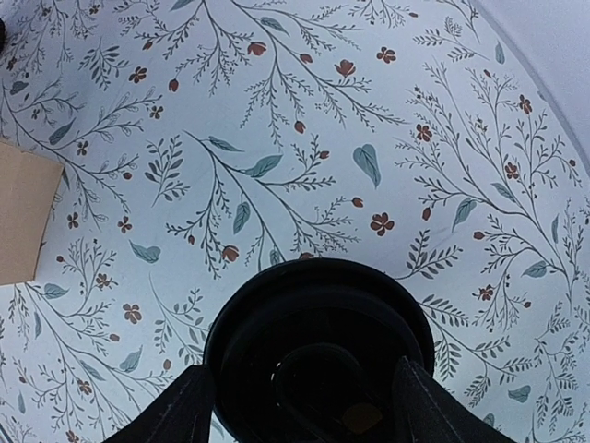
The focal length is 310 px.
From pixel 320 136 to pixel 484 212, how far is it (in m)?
0.14

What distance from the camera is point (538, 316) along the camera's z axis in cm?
21.6

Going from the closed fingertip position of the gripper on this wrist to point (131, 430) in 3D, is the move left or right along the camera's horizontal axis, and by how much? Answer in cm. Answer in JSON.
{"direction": "left", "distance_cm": 4.0}

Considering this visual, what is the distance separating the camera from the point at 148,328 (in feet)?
0.69

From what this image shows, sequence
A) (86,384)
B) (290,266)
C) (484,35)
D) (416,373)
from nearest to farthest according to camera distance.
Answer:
1. (416,373)
2. (290,266)
3. (86,384)
4. (484,35)

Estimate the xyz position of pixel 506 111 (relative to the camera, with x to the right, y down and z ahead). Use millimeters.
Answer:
(191, -98, 230)

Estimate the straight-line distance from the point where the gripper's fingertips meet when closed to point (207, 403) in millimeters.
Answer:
34

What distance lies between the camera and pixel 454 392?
21.0cm

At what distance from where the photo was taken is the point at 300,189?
22.2 cm

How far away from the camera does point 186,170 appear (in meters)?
0.22

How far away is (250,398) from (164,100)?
0.734 feet

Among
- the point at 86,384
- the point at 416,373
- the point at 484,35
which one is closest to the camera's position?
the point at 416,373

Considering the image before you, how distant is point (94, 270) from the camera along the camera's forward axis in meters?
0.21

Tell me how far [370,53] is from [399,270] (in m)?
0.18

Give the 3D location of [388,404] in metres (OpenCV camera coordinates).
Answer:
(0.032, 0.065, 0.094)

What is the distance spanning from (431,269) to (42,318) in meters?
0.33

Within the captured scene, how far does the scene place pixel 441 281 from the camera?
21.7 centimetres

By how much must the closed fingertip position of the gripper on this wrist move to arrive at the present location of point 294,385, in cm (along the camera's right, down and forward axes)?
(-0.2, 0.3, 0.2)

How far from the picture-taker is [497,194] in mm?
223

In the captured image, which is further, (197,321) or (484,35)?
(484,35)

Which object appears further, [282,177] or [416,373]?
[282,177]

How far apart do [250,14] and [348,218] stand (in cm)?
19.5

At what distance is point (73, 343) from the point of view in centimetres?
20.9

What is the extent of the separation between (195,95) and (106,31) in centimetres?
13.9

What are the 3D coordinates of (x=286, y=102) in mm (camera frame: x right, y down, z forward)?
(-8, -88, 227)

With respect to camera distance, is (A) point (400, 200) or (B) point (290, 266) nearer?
(B) point (290, 266)

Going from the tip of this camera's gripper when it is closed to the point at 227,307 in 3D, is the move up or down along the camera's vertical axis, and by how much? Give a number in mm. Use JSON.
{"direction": "up", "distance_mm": 21}
